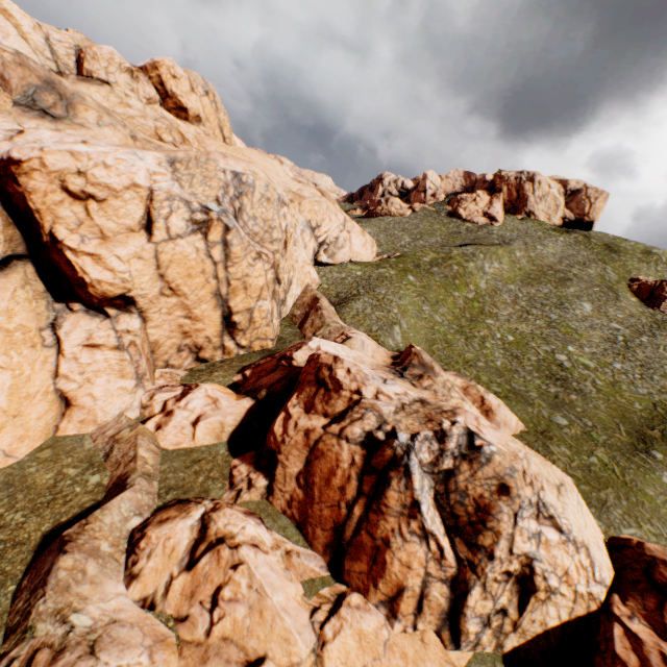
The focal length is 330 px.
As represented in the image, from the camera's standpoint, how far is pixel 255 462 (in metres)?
18.6

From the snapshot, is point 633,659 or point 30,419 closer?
point 633,659

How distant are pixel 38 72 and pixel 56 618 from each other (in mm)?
34344

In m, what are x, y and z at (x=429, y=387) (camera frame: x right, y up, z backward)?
(7.33, -4.08, -25.38)

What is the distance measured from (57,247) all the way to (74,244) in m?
0.96

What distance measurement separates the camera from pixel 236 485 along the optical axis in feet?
57.1

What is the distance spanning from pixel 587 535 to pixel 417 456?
790 centimetres

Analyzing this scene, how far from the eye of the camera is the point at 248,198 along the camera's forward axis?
87.2 ft

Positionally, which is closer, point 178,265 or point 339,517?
point 339,517

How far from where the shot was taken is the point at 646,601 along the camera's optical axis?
13.4m

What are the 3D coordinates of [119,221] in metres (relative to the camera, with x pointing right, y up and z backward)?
(-13.01, 6.81, -20.27)

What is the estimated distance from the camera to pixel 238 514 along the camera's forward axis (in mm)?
15203

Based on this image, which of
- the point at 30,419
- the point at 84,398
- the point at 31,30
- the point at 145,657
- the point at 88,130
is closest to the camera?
the point at 145,657

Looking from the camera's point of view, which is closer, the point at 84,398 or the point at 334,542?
the point at 334,542

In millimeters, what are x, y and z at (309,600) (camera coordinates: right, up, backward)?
(-986, -10765, -13430)

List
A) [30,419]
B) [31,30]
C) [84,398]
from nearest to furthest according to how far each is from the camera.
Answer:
1. [30,419]
2. [84,398]
3. [31,30]

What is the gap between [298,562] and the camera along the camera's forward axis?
14.5 meters

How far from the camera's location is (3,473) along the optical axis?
1574 cm

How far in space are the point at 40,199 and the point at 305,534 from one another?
73.2 feet

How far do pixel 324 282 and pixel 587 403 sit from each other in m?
30.2

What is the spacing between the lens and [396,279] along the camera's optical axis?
43.7m

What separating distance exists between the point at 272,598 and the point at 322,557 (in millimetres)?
3130

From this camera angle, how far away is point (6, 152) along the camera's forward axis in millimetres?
17531
